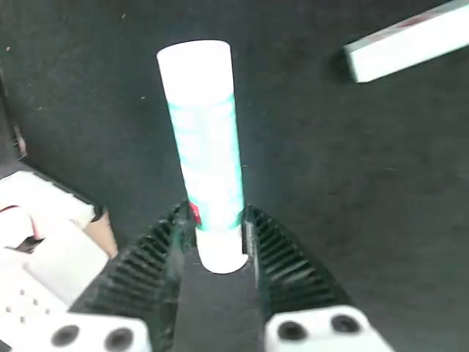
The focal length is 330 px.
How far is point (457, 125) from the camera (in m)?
0.185
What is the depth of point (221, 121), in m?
0.114
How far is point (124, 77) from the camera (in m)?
0.189
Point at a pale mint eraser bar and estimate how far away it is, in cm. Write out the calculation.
Position in the image: (410, 39)
Edges: (402, 20), (419, 63)
Size in pixels = √((419 - 402)² + (63 - 20)²) = 46 px
Real size ≈ 2.2 cm
Distance = focal length × real size / size in pixels = 330 × 2.2 / 46 = 15.8 cm
